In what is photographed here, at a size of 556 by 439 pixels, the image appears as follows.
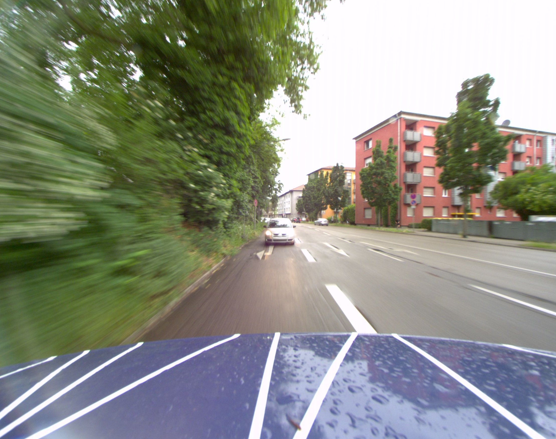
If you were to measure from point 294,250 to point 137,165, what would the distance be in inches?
346

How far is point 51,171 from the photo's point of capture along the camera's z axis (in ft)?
6.48

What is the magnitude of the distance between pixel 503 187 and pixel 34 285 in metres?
33.9

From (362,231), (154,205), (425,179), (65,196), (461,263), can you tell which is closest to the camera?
(65,196)

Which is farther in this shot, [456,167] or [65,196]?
[456,167]

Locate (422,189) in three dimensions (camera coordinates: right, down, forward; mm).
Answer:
(19296, -4040, 30624)

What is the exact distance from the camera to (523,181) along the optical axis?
21.7 meters

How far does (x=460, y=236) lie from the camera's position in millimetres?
16913

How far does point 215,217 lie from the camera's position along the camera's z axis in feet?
26.9

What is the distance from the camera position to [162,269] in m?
4.02

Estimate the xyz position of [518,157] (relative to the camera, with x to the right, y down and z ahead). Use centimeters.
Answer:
(3779, -975, 3588)

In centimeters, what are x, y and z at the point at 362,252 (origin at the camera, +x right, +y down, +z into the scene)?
(423, 163, 1144)

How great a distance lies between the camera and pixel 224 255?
27.8ft

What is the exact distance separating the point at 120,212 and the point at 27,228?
133cm

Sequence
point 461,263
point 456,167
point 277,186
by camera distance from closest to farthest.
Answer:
point 461,263, point 456,167, point 277,186

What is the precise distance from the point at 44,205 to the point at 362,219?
39.5 meters

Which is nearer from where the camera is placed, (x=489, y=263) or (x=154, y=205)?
(x=154, y=205)

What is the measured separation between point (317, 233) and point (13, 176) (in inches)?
943

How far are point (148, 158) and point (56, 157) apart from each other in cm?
335

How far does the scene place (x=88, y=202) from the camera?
7.99ft

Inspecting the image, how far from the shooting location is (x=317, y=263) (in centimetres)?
872

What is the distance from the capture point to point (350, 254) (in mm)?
10771

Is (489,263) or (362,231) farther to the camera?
(362,231)
